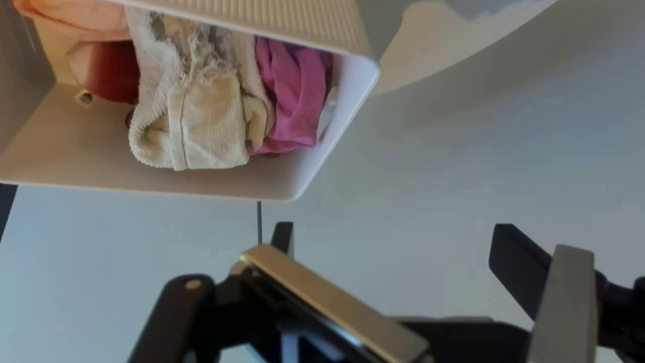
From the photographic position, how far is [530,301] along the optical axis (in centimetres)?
13.5

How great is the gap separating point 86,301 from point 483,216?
1.030 m

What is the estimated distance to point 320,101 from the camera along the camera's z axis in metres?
0.418

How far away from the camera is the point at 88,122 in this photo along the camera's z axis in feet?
1.617

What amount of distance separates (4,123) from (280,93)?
12.89 inches

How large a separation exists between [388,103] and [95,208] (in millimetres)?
851

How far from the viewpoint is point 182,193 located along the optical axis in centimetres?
48.8

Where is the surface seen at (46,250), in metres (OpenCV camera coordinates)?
(-0.774, 0.188, 1.027)

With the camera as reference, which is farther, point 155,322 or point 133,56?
point 133,56

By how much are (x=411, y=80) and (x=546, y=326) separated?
57.6 centimetres

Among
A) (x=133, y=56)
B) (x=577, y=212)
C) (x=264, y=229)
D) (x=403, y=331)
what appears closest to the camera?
(x=403, y=331)

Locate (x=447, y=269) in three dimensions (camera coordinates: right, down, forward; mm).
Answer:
(273, 193, 824)

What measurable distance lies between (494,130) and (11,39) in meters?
0.828

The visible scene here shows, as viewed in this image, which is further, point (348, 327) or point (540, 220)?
point (540, 220)

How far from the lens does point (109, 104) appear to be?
516mm

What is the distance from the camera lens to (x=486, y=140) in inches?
32.39

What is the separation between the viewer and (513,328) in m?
0.093

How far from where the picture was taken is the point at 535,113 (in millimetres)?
782

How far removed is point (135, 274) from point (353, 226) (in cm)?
59.8

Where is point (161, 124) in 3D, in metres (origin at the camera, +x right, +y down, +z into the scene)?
(-0.181, -0.065, 0.410)

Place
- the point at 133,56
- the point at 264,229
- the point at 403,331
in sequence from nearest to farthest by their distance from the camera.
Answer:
the point at 403,331
the point at 133,56
the point at 264,229

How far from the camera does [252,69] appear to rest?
1.306 ft

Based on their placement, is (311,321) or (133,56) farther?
(133,56)
